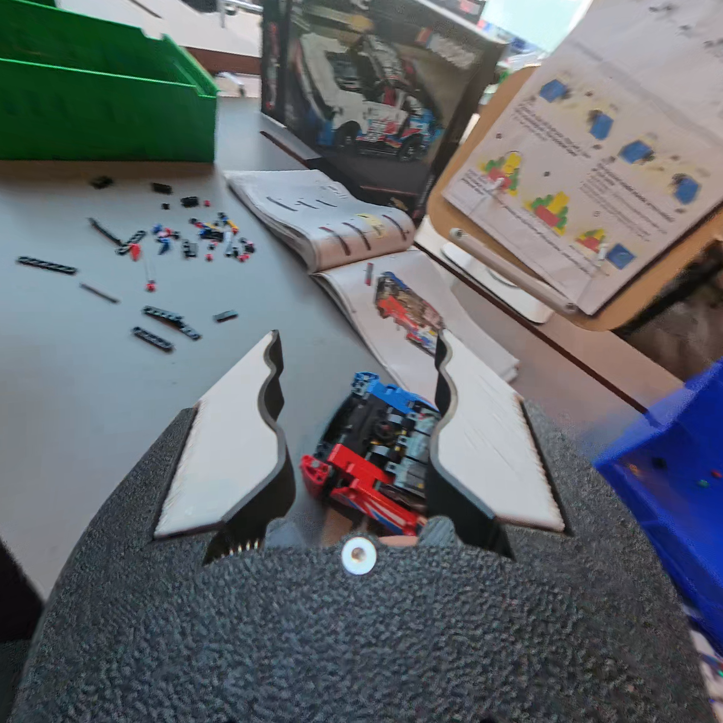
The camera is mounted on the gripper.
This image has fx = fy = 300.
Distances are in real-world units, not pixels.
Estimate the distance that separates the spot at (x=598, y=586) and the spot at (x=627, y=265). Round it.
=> 20 in
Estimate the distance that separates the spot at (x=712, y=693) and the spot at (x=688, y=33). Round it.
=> 28 in
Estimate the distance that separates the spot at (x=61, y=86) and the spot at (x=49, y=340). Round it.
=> 12 in
